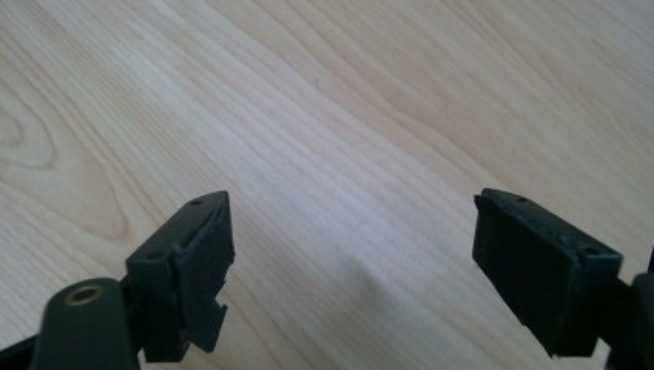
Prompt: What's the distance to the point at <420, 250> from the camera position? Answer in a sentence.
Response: Looking through the camera, the point at <420, 250> is about 14.1 cm away.

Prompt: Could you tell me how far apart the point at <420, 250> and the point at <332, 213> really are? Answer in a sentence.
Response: The vector from the point at <420, 250> to the point at <332, 213> has a length of 4.0 cm.

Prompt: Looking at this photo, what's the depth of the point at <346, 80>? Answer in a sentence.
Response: Looking through the camera, the point at <346, 80> is about 16.5 cm away.

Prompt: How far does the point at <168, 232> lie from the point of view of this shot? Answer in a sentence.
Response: In camera coordinates, the point at <168, 232> has a depth of 7.1 cm.

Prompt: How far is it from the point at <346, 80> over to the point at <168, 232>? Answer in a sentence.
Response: The actual distance between the point at <346, 80> and the point at <168, 232> is close to 12.0 cm.

